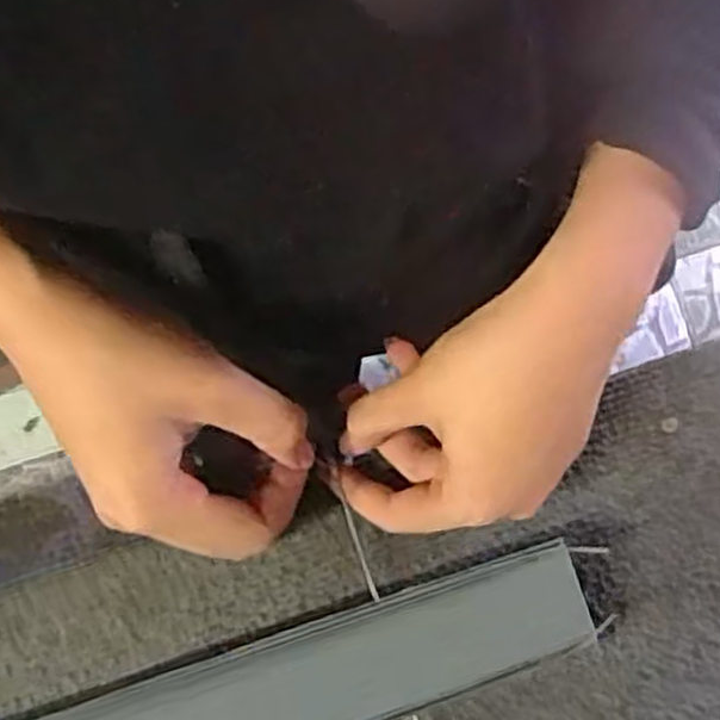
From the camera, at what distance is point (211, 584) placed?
39.4 centimetres

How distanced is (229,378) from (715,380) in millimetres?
202

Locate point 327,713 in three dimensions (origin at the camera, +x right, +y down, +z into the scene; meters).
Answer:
(-0.013, 0.145, 0.367)

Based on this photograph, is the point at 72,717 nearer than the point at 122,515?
No

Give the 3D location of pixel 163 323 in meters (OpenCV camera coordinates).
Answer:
(-0.066, -0.011, 0.346)

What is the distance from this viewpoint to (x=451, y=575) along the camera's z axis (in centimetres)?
37.3

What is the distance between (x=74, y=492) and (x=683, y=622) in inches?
46.64

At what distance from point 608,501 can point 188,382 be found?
0.572ft

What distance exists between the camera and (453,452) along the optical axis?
33.3 cm

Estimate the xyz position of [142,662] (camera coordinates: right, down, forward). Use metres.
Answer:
(-0.088, 0.127, 0.390)

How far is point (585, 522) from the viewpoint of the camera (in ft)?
1.22

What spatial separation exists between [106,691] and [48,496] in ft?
3.51

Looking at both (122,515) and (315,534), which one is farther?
(315,534)

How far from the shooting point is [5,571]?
1.37m

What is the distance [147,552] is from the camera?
0.40 meters

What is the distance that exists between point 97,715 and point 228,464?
115 mm

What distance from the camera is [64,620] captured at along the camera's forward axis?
0.40 meters

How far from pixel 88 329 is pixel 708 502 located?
0.808 ft

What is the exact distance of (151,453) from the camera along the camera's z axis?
0.34 meters

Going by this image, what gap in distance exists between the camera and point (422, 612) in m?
0.37
